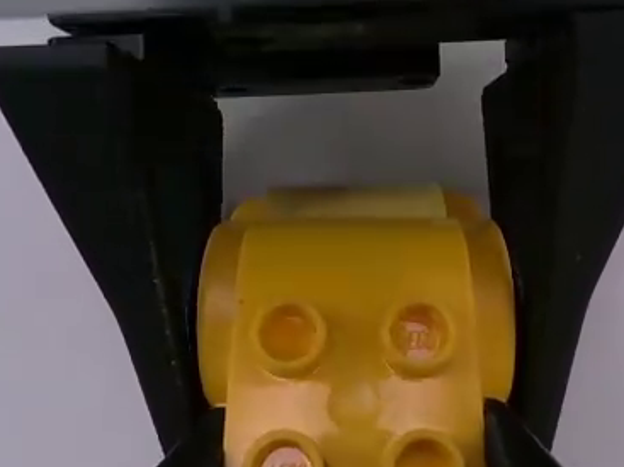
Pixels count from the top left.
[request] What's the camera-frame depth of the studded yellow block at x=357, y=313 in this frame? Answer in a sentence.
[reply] Seen from the camera, the studded yellow block lies at a depth of 89 mm.
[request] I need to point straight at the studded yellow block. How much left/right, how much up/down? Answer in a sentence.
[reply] Lining up the fingers on the studded yellow block means moving them 0 mm right and 20 mm up.
